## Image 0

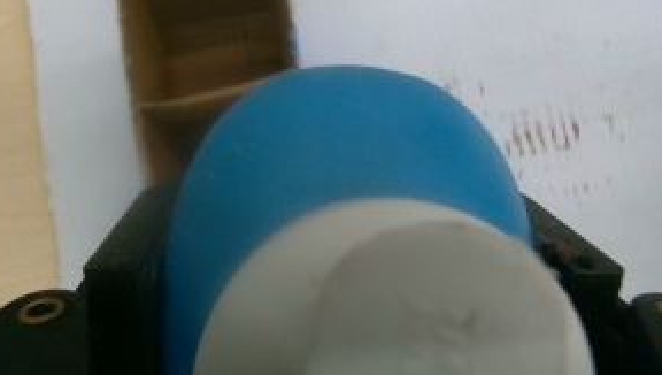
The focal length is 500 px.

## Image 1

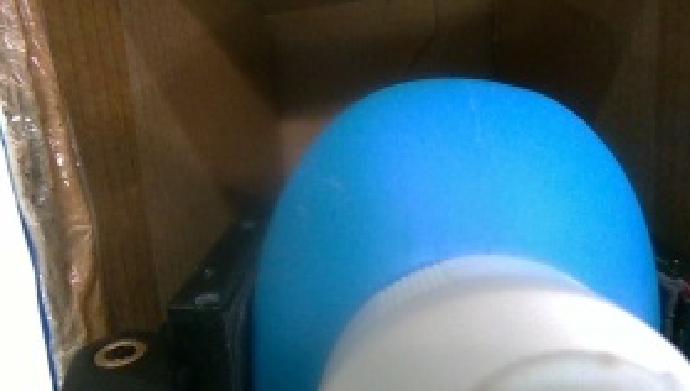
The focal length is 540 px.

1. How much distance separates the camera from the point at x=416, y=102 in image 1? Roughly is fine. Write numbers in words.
seven centimetres
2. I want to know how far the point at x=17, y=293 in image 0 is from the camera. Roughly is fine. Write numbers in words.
forty-four centimetres
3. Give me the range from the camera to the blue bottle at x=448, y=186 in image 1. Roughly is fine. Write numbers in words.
seven centimetres
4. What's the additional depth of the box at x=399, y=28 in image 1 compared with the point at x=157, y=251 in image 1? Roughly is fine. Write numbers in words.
thirteen centimetres
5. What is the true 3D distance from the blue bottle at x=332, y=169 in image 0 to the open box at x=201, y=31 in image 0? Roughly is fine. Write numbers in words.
forty-one centimetres
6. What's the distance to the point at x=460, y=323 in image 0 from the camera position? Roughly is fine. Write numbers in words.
five centimetres
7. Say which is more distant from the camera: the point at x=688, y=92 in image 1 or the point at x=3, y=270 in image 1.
the point at x=3, y=270 in image 1
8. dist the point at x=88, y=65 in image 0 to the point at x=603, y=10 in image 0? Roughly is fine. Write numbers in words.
forty-eight centimetres
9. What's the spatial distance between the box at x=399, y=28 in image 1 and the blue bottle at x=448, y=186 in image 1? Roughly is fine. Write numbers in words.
sixteen centimetres
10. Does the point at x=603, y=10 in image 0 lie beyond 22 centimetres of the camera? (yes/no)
yes
